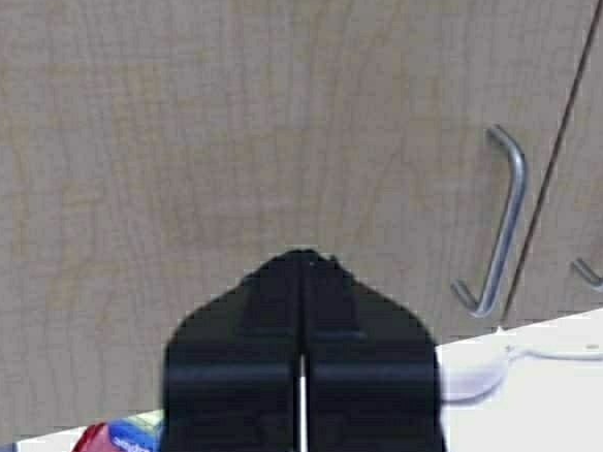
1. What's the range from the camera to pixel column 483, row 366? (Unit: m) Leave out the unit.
0.689
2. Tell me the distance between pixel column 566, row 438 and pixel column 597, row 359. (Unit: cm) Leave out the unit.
11.9
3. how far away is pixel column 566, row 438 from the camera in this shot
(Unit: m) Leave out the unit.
0.649
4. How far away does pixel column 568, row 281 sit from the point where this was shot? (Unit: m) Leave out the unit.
0.364
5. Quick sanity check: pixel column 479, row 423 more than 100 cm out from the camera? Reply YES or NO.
NO
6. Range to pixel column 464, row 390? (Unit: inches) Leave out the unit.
27.2
